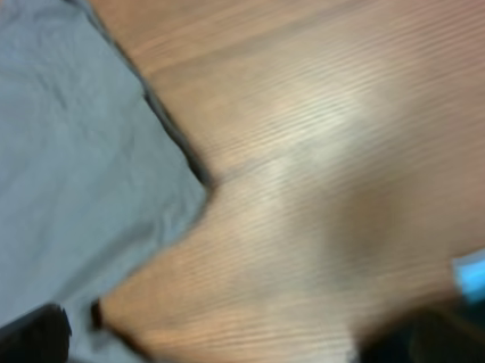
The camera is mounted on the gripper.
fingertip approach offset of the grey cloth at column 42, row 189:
26 centimeters
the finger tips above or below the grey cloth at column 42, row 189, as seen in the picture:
below
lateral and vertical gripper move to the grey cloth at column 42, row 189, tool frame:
20 centimeters to the left and 8 centimeters down
